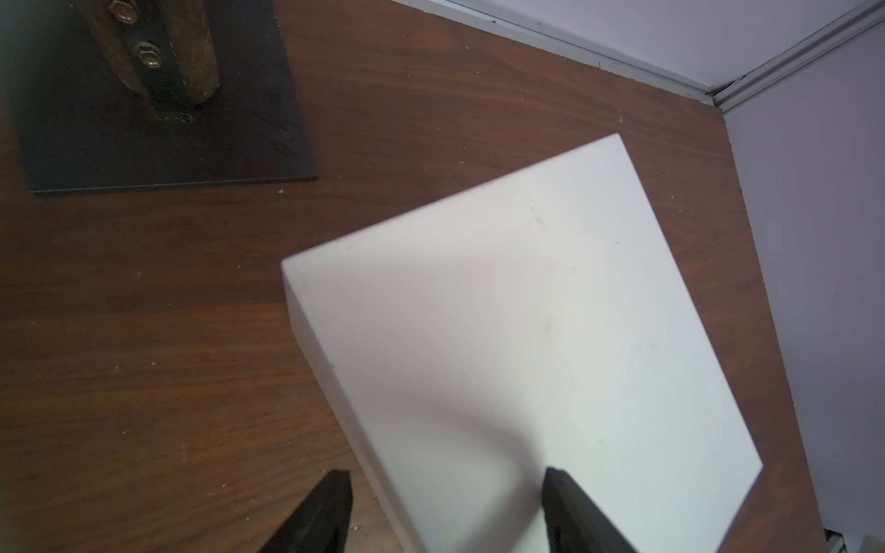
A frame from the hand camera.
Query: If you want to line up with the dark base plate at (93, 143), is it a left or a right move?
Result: Left
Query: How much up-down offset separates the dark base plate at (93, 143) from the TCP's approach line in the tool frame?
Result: Up 8.1 cm
